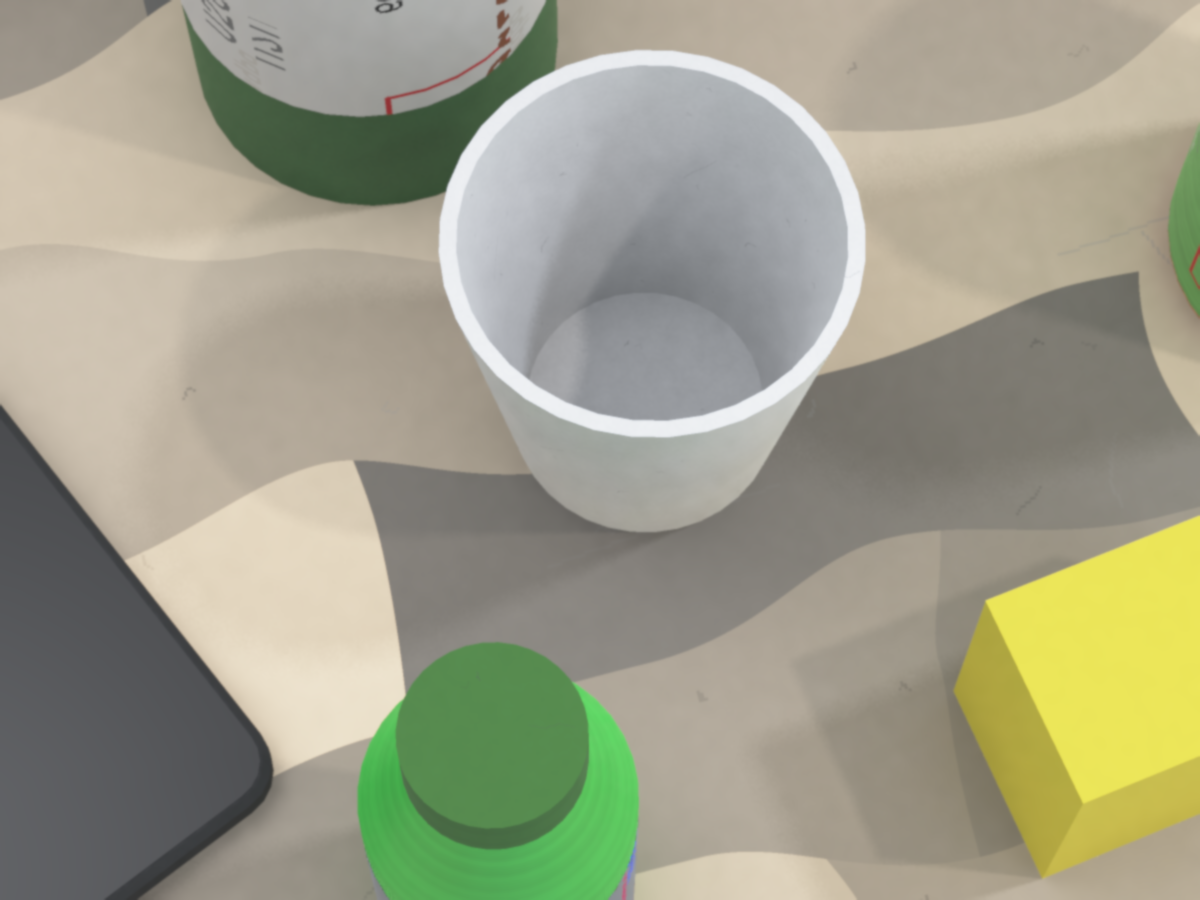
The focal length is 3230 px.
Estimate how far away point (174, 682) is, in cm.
61.8
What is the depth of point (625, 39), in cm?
67.9
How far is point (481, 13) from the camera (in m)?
0.607
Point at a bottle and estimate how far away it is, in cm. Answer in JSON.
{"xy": [499, 786], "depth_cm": 49.7}
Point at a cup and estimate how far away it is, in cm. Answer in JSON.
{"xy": [650, 277], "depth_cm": 64.8}
